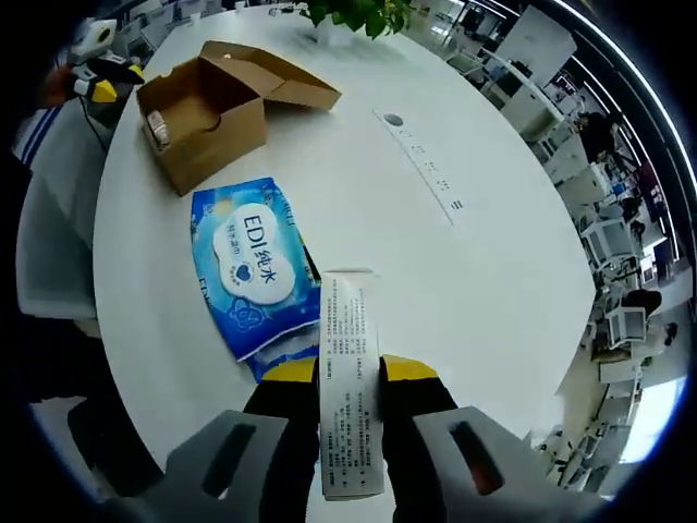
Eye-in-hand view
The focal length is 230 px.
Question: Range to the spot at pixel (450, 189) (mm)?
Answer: Approximately 359 millimeters.

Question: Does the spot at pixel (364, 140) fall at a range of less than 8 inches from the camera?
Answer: Nope.

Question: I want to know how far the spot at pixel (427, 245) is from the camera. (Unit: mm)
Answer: Approximately 310 millimeters.

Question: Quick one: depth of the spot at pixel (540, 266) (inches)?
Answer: Approximately 14.5 inches.

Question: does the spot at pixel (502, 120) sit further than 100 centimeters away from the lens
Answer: Nope.

